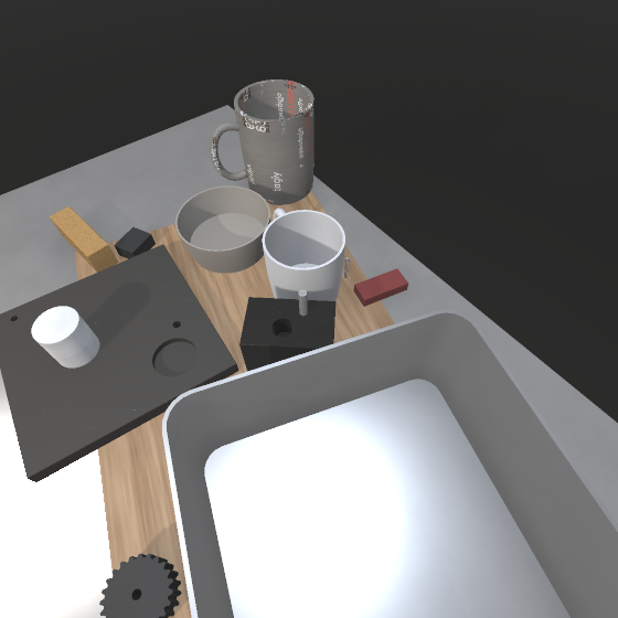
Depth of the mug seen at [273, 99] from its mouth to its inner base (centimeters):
11.8 cm
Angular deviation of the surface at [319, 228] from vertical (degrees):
1°
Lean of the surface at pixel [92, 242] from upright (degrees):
90°
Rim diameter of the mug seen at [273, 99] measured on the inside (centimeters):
8.6 cm
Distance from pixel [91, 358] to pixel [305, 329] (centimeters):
22.2 cm
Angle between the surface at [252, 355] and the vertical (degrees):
0°
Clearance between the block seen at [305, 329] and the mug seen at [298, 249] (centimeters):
2.0 cm
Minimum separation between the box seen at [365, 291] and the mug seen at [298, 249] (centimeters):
1.6 cm
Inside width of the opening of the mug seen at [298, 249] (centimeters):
7.9 cm
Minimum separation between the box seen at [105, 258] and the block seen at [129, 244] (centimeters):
0.7 cm
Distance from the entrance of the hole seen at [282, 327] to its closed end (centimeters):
2.4 cm
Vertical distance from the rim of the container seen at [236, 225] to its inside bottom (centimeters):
3.8 cm
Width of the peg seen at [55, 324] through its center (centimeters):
4.3 cm
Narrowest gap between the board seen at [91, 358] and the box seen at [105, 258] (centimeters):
1.2 cm
